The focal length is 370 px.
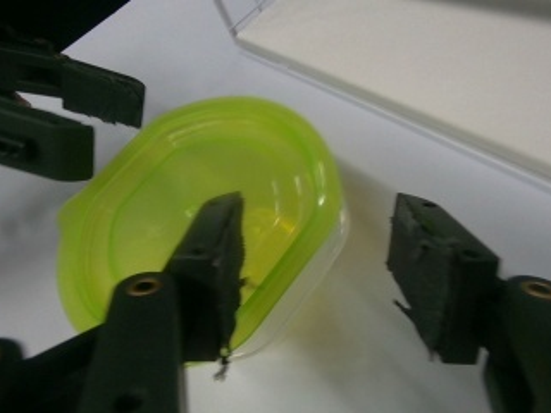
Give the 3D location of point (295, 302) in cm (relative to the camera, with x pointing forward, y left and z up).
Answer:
(16.5, -0.9, -4.2)

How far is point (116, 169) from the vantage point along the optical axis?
0.500ft

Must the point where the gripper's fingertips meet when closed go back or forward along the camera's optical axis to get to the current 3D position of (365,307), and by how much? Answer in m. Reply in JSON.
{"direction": "forward", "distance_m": 0.043}

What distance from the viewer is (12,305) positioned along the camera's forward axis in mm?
224

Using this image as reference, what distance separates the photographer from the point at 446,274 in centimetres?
7.4

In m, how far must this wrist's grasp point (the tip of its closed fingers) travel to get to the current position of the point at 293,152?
0.029

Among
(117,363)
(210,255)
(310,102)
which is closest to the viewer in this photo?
(117,363)

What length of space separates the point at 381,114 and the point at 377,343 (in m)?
0.121

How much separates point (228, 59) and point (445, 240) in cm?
25.0

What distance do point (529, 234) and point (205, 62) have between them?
0.247 metres

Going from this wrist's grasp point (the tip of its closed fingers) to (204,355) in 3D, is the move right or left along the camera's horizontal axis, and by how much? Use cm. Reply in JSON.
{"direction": "left", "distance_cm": 2.5}

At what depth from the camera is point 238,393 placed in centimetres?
15.4

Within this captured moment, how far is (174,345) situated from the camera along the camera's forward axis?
0.184 ft

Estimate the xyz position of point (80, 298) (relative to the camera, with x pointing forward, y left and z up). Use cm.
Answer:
(12.0, 6.3, -3.0)

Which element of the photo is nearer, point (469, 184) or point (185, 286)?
point (185, 286)

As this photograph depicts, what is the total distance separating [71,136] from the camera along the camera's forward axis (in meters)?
0.127

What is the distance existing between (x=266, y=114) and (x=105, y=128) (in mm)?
208

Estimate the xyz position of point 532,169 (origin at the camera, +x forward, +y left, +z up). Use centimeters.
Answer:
(15.4, -10.8, 1.5)

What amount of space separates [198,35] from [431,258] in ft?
0.997

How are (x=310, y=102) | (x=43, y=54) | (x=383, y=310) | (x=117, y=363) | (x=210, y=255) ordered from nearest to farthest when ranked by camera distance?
(x=117, y=363) → (x=210, y=255) → (x=383, y=310) → (x=43, y=54) → (x=310, y=102)

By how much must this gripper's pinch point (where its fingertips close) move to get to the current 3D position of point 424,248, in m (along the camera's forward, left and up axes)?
(-0.029, -0.023, -0.001)

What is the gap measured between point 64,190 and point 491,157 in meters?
0.269

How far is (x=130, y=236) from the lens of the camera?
0.146 m

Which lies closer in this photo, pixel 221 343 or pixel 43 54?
pixel 221 343

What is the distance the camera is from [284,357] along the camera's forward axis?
0.155 meters

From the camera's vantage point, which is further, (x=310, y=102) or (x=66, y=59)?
(x=310, y=102)

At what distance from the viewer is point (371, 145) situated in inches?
7.79
